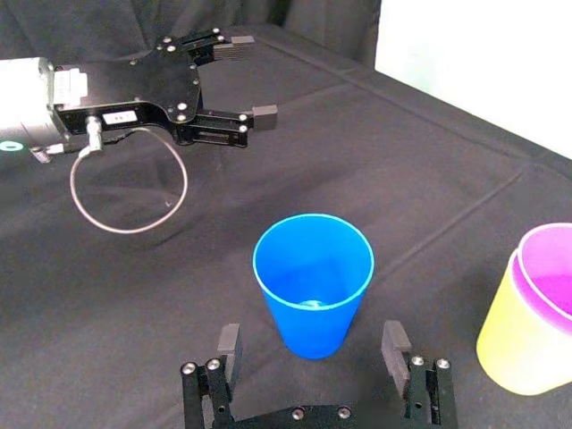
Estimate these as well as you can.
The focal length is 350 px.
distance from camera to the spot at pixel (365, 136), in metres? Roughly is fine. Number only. 0.41
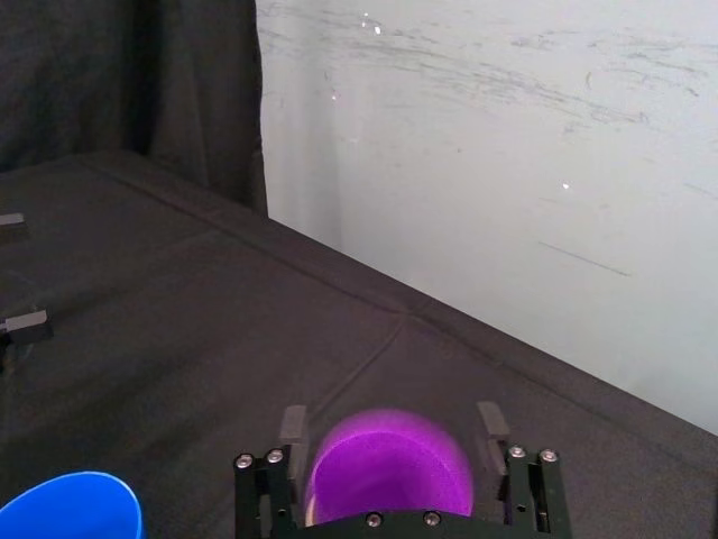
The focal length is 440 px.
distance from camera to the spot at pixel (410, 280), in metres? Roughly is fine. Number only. 0.81
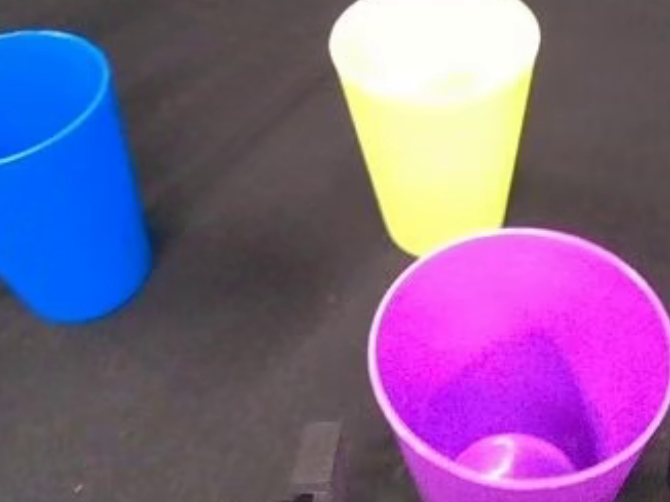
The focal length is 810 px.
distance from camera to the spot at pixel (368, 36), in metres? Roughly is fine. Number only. 0.26
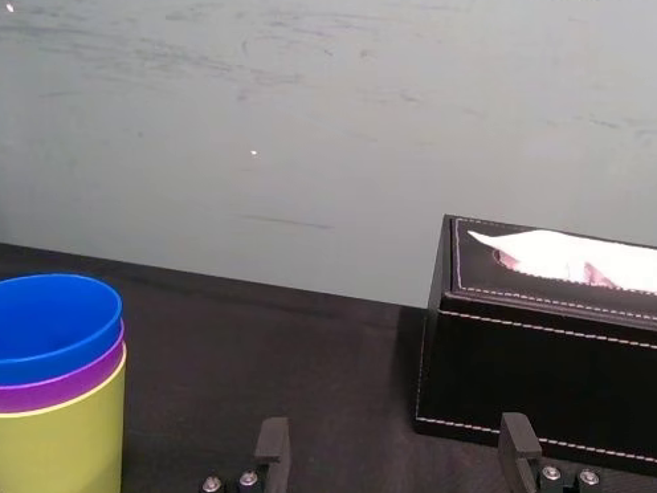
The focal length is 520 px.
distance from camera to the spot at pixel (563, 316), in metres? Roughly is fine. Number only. 0.26
